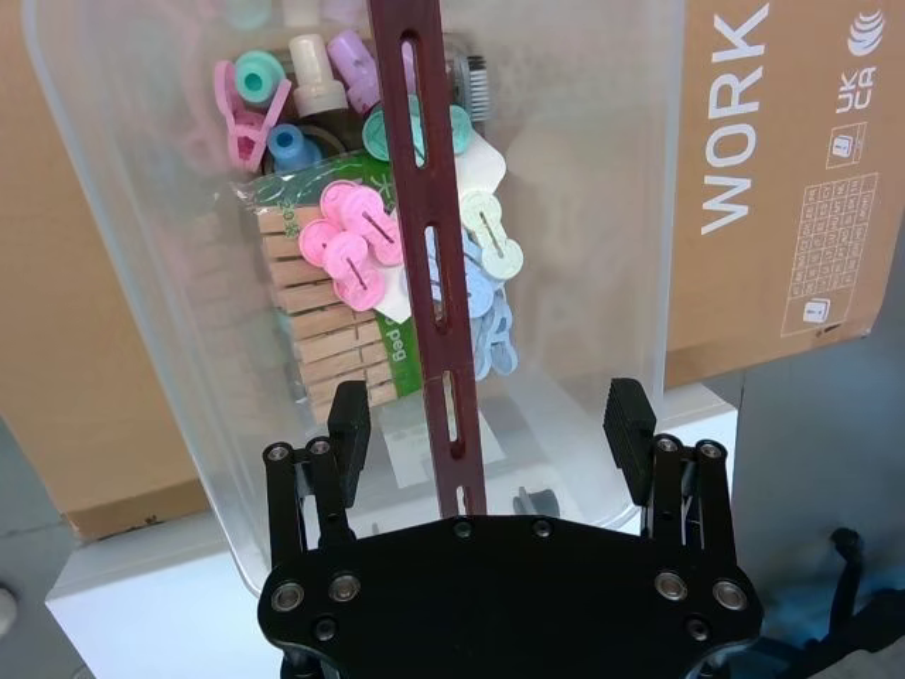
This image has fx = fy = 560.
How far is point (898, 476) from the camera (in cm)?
144.7
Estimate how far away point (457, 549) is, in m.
0.118
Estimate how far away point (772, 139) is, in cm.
38.2
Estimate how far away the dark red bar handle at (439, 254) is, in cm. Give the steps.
True size ≈ 1.8 cm
Opposite edges: (405, 259), (461, 252)
Size in the image = √((461 − 405)² + (259 − 252)²) = 56 px
Distance from the camera = focal length × true size / size in the image = 560 × 1.8 / 56 = 18.0 cm
